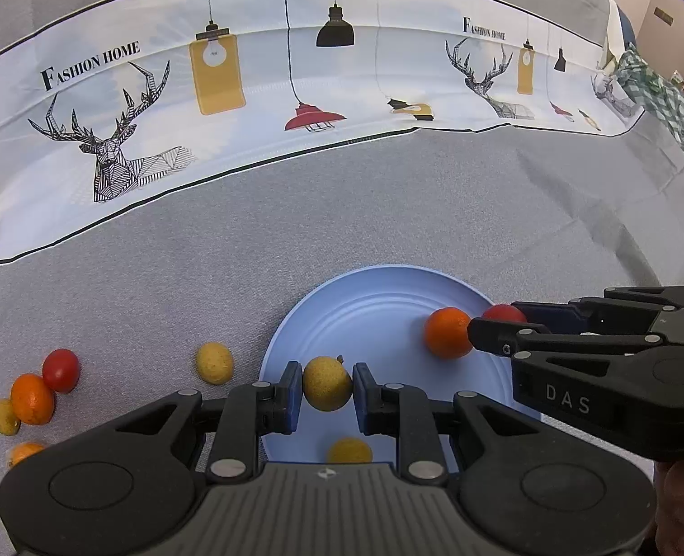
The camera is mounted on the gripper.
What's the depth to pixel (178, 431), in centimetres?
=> About 6.8 centimetres.
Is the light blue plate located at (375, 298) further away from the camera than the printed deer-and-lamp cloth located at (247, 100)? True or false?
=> False.
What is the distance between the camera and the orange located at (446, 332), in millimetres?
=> About 222 millimetres.
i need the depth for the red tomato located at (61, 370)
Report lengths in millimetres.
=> About 168 millimetres.
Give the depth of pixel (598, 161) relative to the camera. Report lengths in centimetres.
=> About 48.6 centimetres.
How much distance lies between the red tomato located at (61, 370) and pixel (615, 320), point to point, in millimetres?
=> About 347 millimetres.
